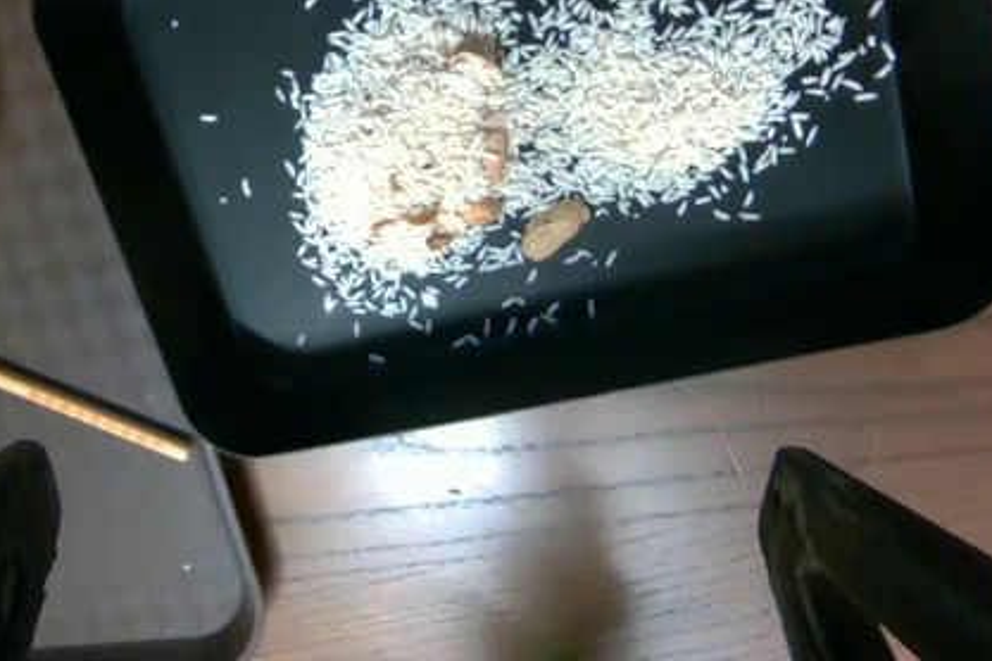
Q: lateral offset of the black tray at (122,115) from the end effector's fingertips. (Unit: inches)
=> It comes to 4.0 inches left.
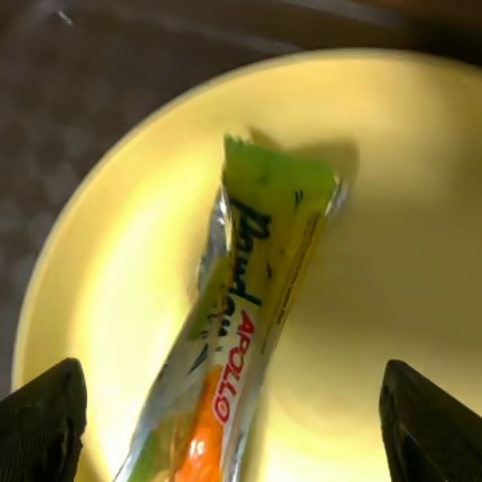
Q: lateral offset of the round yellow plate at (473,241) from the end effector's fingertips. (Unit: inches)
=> It comes to 2.9 inches right.
